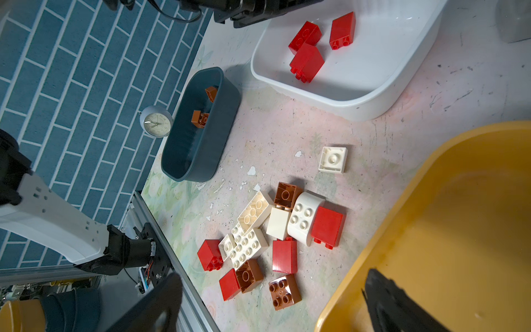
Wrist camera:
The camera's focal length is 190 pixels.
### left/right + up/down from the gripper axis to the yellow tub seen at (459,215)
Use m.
0.177 meters right and 0.022 meters down

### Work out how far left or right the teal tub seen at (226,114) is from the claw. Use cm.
8.7 centimeters left

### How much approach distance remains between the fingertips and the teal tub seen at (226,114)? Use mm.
About 350 millimeters

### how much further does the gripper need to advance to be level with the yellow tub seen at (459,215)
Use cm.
About 7.4 centimeters

